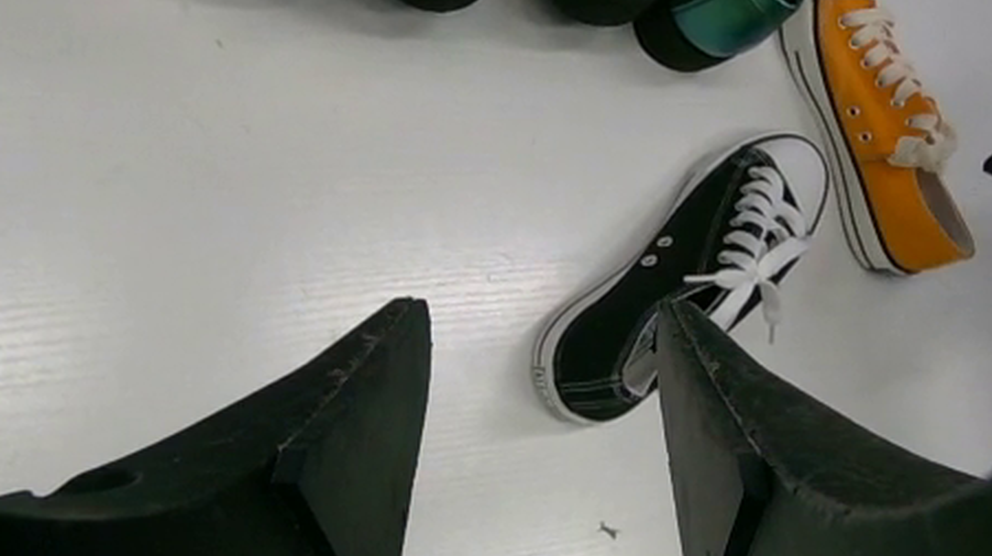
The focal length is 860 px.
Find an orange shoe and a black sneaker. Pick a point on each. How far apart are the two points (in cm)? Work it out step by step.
Orange shoe: at (889, 139), depth ~ 58.8 cm
Black sneaker: at (742, 218), depth ~ 48.6 cm
Difference in the image plane ~ 13.2 cm
Depth difference = 58.8 - 48.6 = 10.2 cm
Total distance = sqrt(difference in the image plane**2 + depth difference**2) = sqrt(13.2**2 + 10.2**2) = 16.7 cm
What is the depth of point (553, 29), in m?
0.530
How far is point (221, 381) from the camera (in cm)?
38.7
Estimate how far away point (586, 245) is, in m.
0.505
